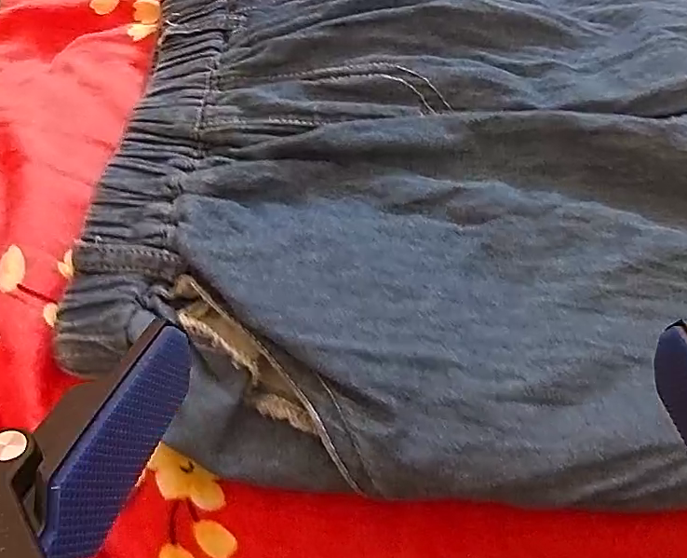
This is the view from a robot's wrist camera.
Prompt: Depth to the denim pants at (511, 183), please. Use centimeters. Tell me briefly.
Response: 20.4 cm from the camera.

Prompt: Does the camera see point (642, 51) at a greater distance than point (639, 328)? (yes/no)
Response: Yes

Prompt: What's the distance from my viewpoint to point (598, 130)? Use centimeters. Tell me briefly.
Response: Its depth is about 20.3 cm.

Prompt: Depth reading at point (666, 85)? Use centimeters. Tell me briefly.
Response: Looks like 21.2 cm.

